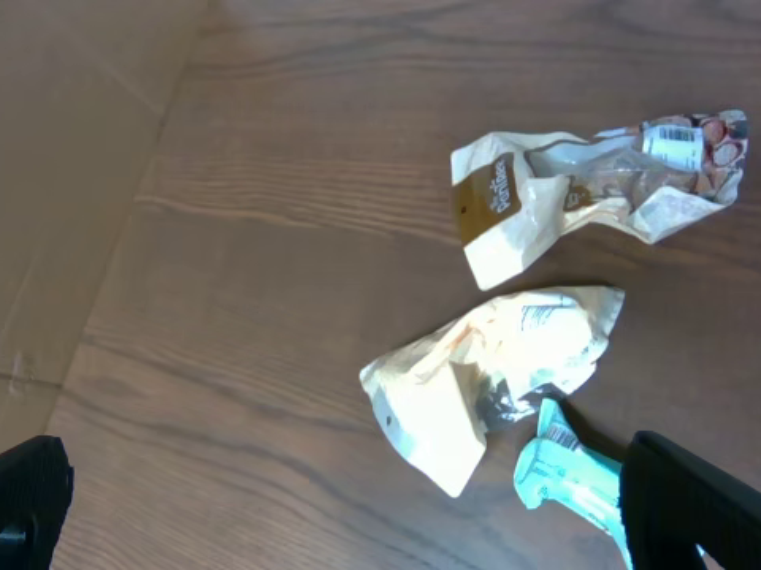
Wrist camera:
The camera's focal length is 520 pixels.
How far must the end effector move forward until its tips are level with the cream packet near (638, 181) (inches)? 12.0
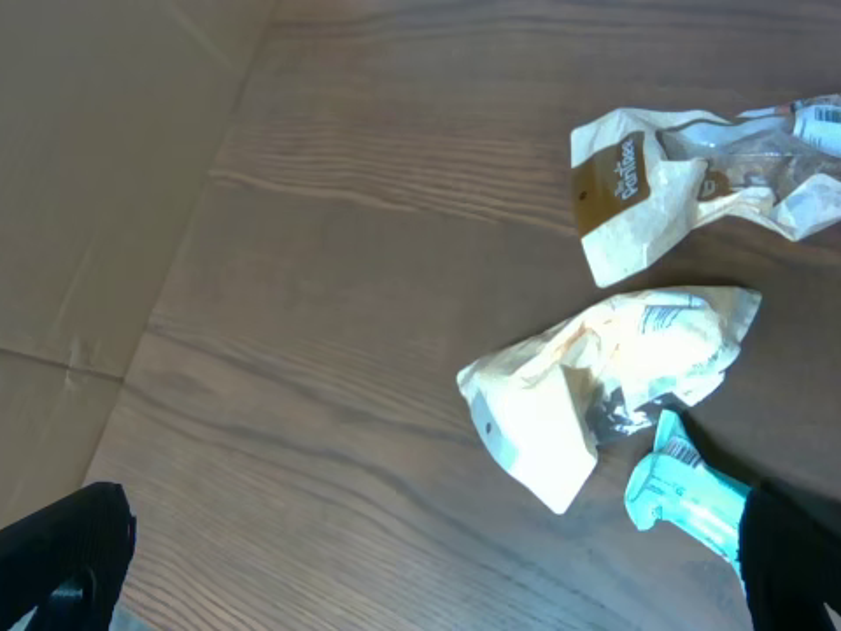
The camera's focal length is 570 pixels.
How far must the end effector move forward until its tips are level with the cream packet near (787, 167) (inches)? 11.9
